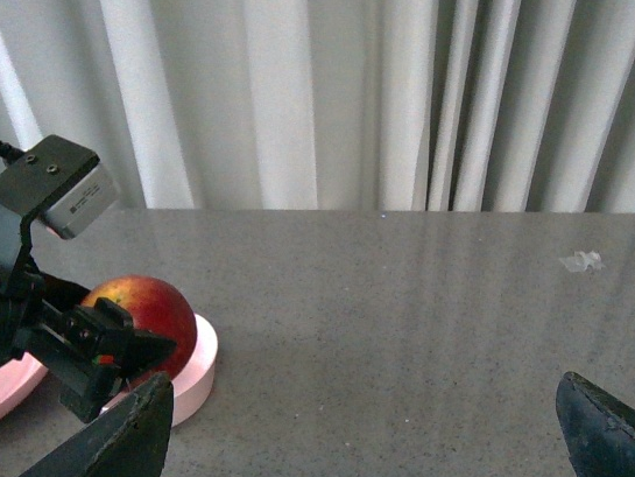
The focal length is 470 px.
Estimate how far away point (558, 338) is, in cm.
46.5
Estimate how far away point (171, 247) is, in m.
0.635
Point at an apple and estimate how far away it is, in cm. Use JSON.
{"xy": [145, 311], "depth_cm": 30.5}
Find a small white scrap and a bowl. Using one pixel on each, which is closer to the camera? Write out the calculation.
Small white scrap: pixel (580, 262), depth ≈ 59.2 cm
Bowl: pixel (196, 369), depth ≈ 38.1 cm
Depths: 38.1 < 59.2
Closer: bowl
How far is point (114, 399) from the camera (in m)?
0.283
